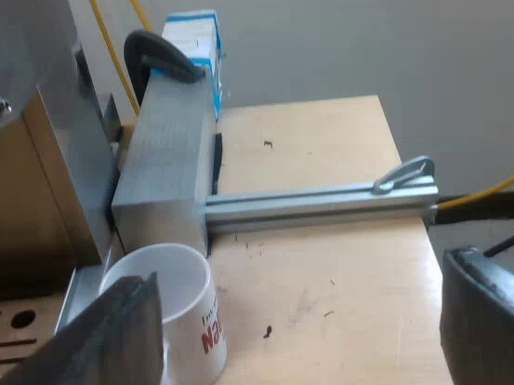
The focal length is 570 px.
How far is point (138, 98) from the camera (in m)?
0.79
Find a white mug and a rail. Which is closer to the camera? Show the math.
White mug: at (190, 308), depth ≈ 39.5 cm
Rail: at (322, 199), depth ≈ 58.1 cm
Depths: 39.5 < 58.1
Answer: white mug
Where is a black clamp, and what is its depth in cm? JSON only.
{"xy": [164, 55], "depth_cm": 72.4}
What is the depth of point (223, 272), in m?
0.55
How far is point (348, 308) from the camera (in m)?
0.50
